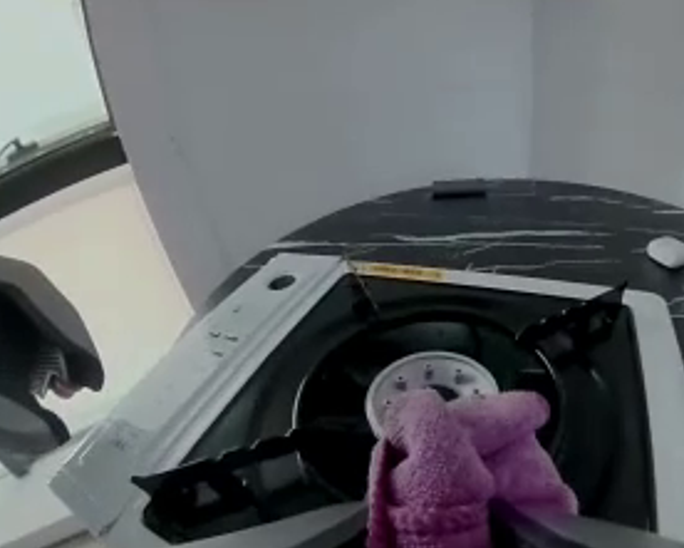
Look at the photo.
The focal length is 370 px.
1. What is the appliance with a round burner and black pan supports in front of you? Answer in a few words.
A portable gas stove
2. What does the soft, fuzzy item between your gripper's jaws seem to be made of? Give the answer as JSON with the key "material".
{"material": "fabric"}
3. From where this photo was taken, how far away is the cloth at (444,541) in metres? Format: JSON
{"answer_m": 0.073}
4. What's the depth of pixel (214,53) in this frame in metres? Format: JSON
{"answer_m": 0.701}
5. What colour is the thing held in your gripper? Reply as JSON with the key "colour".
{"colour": "purple-pink"}
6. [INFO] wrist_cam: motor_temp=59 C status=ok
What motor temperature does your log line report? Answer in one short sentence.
The log reports a motor temperature of 59 C.
